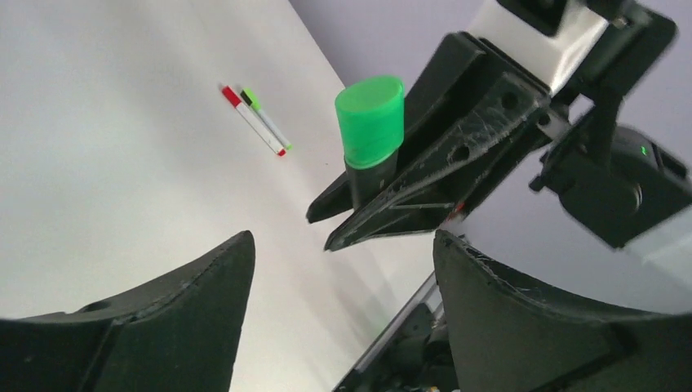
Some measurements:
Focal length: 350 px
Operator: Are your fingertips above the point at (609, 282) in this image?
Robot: Yes.
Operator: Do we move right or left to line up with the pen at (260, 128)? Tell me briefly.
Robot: Easy: left.
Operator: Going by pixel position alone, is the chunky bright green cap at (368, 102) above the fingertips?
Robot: Yes.
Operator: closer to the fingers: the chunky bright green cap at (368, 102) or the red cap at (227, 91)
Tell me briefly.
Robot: Nearer: the chunky bright green cap
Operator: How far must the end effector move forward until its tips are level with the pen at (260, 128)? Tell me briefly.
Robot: About 12.2 in along the axis.
